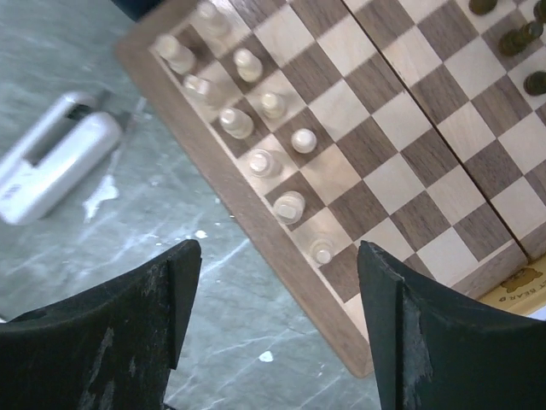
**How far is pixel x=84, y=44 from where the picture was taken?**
Approx. 283 mm.

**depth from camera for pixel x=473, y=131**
Approx. 237 mm.

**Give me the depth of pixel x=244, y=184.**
Approx. 254 mm.

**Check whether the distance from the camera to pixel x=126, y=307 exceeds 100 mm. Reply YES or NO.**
NO.

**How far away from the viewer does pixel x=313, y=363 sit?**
Approx. 283 mm.

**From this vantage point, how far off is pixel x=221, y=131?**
Approx. 252 mm.

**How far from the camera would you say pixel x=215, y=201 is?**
Approx. 282 mm.

